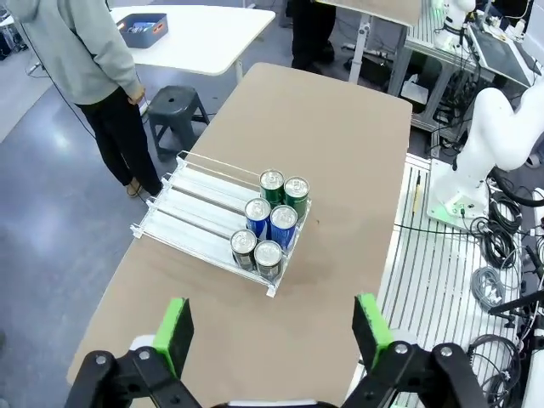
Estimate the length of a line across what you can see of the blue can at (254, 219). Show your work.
Physical span ≈ 4.2 cm
Endpoints: (246, 219), (269, 219)
Apparent span = 269 - 246 = 23 px
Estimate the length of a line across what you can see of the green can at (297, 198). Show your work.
Physical span ≈ 4.5 cm
Endpoints: (285, 198), (307, 198)
Apparent span = 307 - 285 = 22 px
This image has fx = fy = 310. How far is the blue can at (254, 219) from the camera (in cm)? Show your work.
Distance from the camera = focal length * physical span / apparent span = 310 * 4.2 / 23 = 56.6 cm
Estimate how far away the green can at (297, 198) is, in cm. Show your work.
Distance from the camera = focal length * physical span / apparent span = 310 * 4.5 / 22 = 63.4 cm
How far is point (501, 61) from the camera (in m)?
1.34
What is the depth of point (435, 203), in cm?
90.3
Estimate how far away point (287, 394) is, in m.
0.54
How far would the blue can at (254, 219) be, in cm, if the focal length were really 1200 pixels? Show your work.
Distance from the camera = focal length * physical span / apparent span = 1200 * 4.2 / 23 = 219.1 cm
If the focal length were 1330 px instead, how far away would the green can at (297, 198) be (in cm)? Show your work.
Distance from the camera = focal length * physical span / apparent span = 1330 * 4.5 / 22 = 272.0 cm
